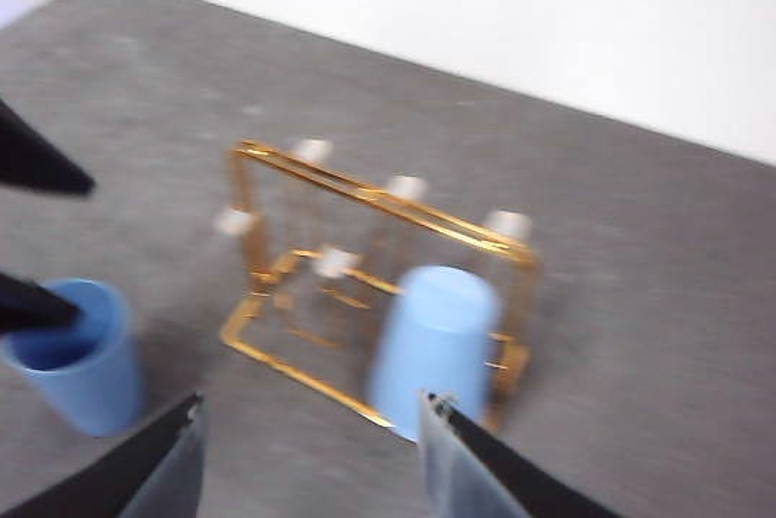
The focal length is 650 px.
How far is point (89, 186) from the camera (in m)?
0.324
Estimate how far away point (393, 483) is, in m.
0.477
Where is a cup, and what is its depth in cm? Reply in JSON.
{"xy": [435, 344], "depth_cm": 39.9}
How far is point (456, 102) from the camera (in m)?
0.792
